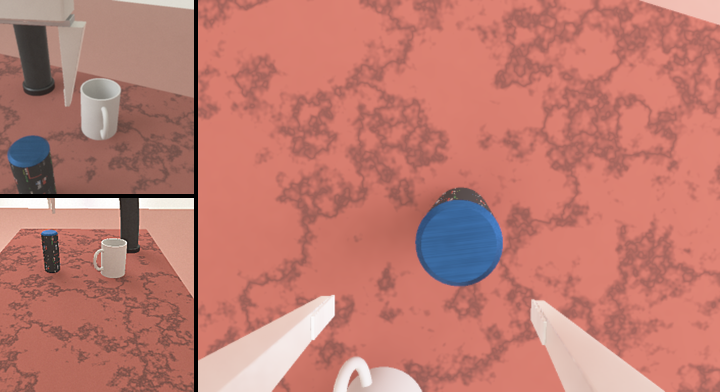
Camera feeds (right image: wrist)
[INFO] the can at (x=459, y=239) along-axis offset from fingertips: 67 mm
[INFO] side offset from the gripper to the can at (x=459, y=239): 11 mm right
